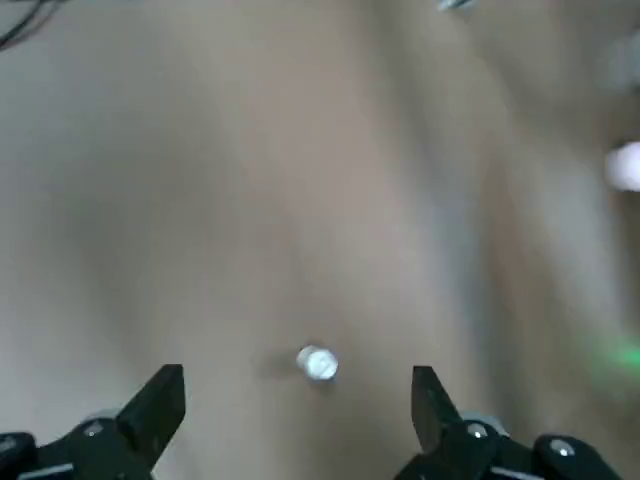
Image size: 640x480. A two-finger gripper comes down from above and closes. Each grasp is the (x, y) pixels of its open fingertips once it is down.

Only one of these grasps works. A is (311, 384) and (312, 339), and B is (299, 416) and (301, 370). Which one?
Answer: A

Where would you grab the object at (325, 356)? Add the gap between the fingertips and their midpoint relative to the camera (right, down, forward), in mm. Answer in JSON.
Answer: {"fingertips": [[306, 382], [323, 341]], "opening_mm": 56, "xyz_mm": [-9, 152, 507]}

